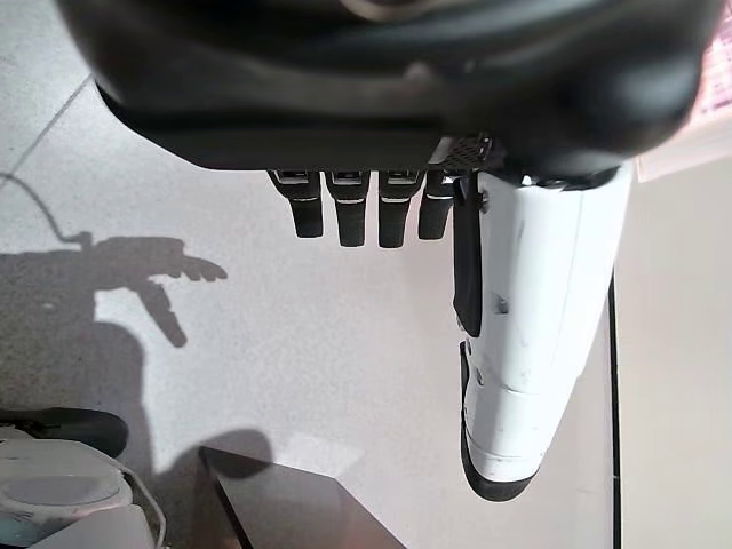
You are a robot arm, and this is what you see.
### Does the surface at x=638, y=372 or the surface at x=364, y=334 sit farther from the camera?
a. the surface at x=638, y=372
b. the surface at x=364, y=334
a

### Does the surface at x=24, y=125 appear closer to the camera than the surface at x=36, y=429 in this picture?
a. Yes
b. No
b

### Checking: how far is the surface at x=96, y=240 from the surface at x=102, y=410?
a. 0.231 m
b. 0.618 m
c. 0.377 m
a

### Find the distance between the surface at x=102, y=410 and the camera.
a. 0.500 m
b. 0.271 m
a

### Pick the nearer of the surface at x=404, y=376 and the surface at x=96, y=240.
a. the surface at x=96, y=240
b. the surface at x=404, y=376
a

